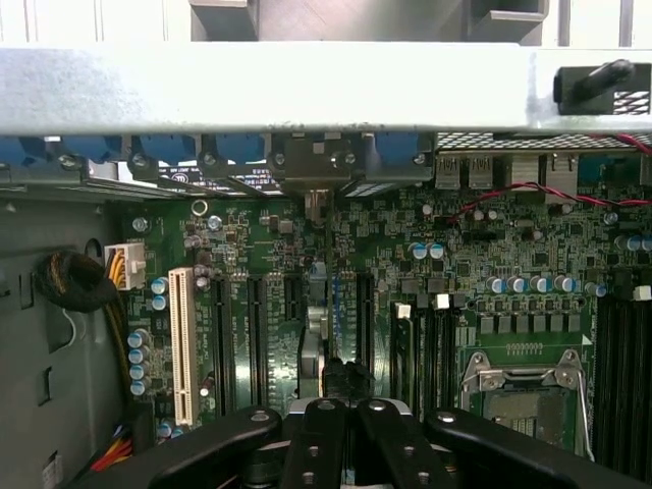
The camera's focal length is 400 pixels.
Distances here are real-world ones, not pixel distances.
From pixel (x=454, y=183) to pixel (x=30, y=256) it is 19.9 centimeters.
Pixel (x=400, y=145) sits 10.7 centimeters from the camera.
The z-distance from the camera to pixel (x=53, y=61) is 7.3 centimeters.
